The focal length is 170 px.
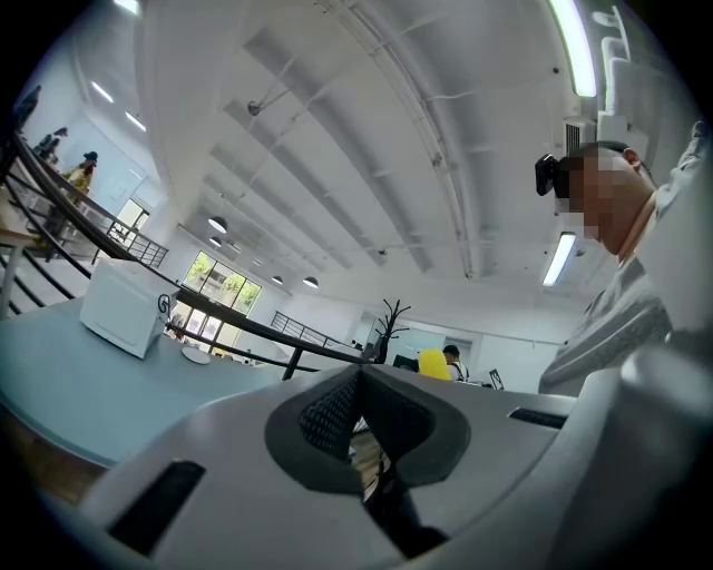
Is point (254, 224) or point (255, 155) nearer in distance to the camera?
point (255, 155)

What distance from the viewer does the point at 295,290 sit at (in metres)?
7.500

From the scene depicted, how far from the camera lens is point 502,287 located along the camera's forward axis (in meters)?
3.176

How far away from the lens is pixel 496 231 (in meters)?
2.296

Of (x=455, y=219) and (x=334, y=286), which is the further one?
(x=334, y=286)

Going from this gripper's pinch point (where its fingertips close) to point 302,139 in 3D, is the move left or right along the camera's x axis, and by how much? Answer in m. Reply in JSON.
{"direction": "left", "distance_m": 0.958}

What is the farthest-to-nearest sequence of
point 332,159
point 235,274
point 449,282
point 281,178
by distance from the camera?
point 235,274 → point 449,282 → point 281,178 → point 332,159

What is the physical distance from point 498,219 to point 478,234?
0.419 m

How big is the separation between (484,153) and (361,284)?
4.738 m

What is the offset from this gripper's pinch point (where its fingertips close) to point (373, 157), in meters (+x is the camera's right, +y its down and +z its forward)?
(0.232, -1.981, 2.112)

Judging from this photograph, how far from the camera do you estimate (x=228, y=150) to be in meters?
2.707

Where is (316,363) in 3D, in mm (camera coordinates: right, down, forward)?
(-738, 1448, 2817)

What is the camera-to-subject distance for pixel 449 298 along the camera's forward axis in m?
3.855

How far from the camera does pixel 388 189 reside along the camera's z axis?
269.0 cm

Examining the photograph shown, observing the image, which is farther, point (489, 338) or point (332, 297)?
point (332, 297)

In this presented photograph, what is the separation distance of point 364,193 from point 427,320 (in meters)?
3.243

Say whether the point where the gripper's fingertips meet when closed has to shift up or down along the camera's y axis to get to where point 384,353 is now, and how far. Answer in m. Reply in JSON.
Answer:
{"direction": "down", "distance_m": 0.624}

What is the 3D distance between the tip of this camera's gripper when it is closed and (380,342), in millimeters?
1528

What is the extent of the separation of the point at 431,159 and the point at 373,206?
1655 millimetres

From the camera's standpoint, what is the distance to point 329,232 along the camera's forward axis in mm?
4739

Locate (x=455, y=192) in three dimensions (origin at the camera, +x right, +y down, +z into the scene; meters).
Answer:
(1.269, -1.197, 1.871)

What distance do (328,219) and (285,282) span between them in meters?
4.360

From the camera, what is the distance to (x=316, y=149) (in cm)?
241.5

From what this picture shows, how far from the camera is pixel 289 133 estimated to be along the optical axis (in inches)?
86.58

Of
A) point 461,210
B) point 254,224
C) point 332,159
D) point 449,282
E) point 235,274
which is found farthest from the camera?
point 235,274

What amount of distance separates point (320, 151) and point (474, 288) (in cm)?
434.9

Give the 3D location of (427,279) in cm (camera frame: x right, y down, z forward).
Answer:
(188.6, -8.8, 440.1)
